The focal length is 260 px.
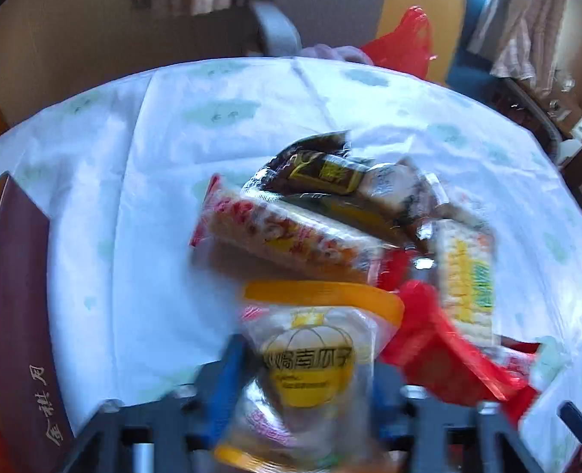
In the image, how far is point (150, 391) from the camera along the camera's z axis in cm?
9.8

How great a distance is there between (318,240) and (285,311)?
38 millimetres

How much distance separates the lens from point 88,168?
156mm

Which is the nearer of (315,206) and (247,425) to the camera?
(247,425)

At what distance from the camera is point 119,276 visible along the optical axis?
12.4cm

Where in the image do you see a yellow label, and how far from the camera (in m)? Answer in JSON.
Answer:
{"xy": [308, 357], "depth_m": 0.090}

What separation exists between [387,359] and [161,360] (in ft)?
0.354

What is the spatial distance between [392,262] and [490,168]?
231mm

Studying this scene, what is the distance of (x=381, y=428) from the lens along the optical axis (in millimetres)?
58

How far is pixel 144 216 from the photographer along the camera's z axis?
5.75 inches

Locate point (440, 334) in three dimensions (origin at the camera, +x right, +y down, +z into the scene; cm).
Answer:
(6.9, 4.3, 10.0)

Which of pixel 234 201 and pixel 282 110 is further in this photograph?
pixel 282 110

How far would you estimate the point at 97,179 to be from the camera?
0.153 metres

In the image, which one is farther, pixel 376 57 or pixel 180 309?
pixel 376 57

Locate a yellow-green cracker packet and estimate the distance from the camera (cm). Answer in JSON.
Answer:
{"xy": [471, 280], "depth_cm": 13.5}

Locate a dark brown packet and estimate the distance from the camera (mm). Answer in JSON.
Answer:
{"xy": [316, 172], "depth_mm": 149}

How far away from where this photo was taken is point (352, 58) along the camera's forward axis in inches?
18.47

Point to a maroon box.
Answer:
[24,314]

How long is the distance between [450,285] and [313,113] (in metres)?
0.180

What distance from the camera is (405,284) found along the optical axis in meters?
0.123

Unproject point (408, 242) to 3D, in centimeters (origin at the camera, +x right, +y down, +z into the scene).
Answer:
(6.6, 0.2, 13.8)

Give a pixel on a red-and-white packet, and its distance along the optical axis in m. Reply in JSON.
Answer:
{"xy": [286, 237], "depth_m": 0.128}
